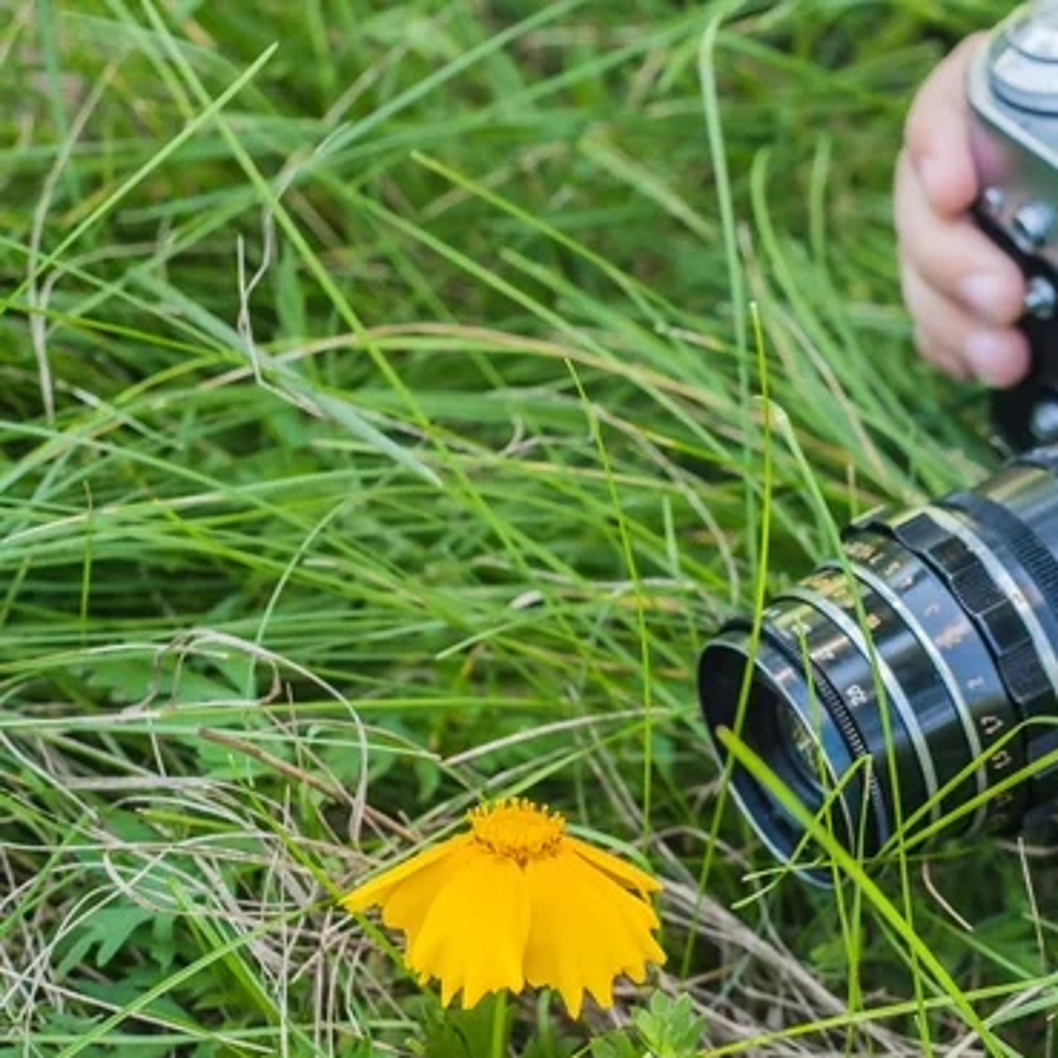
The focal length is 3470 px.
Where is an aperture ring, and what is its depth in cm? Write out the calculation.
Pixel: (996, 643)
Endpoints: (936, 508), (1019, 812)
Size in pixels = √((1019 − 936)² + (812 − 508)²) = 315 px
Real size ≈ 4.6 cm
Depth = focal length × real size ÷ size in pixels = 3470 × 4.6 ÷ 315 = 50.7 cm
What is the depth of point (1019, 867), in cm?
54.8
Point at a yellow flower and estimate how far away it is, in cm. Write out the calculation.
Pixel: (517, 910)
Endpoints: (351, 893), (658, 927)
Size in pixels = √((658 − 351)² + (927 − 893)²) = 309 px
Real size ≈ 4.1 cm
Depth = focal length × real size ÷ size in pixels = 3470 × 4.1 ÷ 309 = 46.0 cm
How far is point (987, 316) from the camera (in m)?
0.576
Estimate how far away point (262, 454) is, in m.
0.579
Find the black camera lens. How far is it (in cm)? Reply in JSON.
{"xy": [1022, 626], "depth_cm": 50.6}
